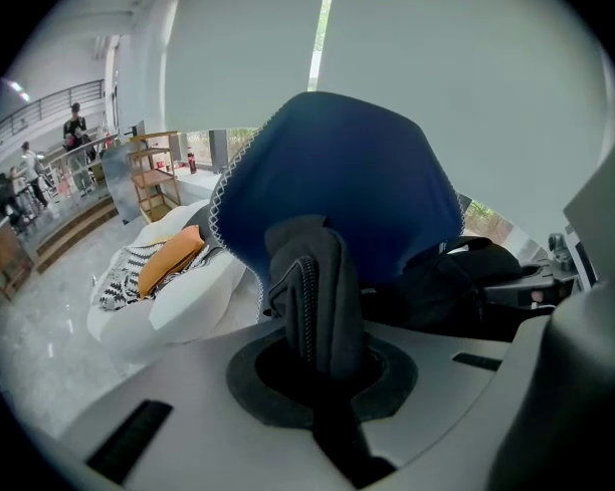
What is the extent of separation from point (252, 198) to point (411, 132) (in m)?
0.288

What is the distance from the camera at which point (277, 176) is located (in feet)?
0.642

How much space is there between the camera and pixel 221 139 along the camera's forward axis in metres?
0.952

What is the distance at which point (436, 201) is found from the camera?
226 mm

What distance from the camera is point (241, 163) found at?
0.161m

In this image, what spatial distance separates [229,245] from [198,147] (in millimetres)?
1923

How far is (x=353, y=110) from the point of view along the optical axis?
0.584 feet

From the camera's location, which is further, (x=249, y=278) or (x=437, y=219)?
(x=249, y=278)

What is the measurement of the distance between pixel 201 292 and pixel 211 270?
78 mm

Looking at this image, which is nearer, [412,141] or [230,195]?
[230,195]

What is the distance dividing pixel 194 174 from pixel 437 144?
66.84 inches

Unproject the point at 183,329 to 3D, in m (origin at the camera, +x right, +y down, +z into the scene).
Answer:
(-0.384, 0.264, 0.362)

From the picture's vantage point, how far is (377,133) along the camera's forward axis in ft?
0.624

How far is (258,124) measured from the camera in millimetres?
687

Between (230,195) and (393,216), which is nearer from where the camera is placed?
(230,195)

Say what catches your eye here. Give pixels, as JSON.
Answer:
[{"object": "padded shoulder strap", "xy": [313, 296]}]

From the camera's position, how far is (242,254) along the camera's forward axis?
22.6cm

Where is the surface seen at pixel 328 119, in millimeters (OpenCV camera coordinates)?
(29, -183, 180)
